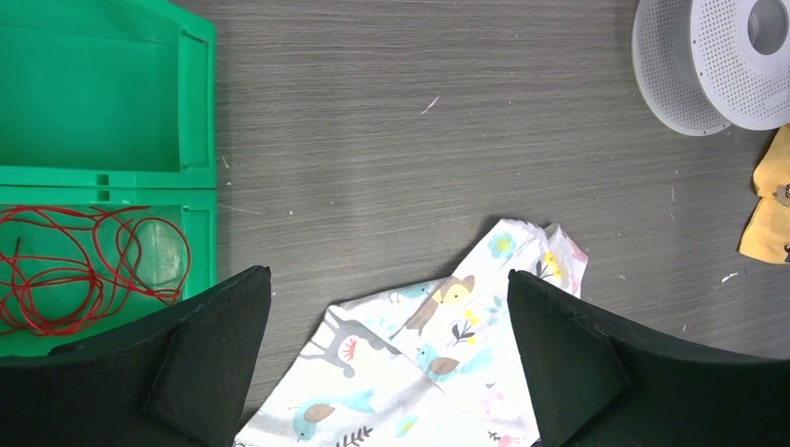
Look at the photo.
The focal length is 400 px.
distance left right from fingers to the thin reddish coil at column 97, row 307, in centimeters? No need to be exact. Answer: The lateral shift required before the jaws line up with the thin reddish coil at column 97, row 307 is 23 centimeters to the left.
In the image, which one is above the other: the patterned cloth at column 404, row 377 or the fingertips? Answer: In the image, the fingertips are above the patterned cloth at column 404, row 377.
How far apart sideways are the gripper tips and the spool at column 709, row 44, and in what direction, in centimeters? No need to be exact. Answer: The arm's lateral step to align the jaws with the spool at column 709, row 44 is 29 centimeters to the right.
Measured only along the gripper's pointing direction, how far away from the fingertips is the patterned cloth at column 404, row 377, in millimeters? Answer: The forward distance from the fingertips along the approach axis to the patterned cloth at column 404, row 377 is 54 millimeters.
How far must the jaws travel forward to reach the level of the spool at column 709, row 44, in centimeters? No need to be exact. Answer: Along the tool axis, the spool at column 709, row 44 sits beyond the tool tip by 28 centimeters.
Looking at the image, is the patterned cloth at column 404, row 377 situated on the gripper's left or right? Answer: For alignment with the patterned cloth at column 404, row 377, the direction of travel is right.
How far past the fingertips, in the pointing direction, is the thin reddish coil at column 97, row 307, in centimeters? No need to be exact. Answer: Only counting the approach direction, the thin reddish coil at column 97, row 307 is forward of the fingertip plane by 7 centimeters.
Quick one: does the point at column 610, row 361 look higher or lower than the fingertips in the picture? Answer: In the picture, the point at column 610, row 361 appears lower than the fingertips.
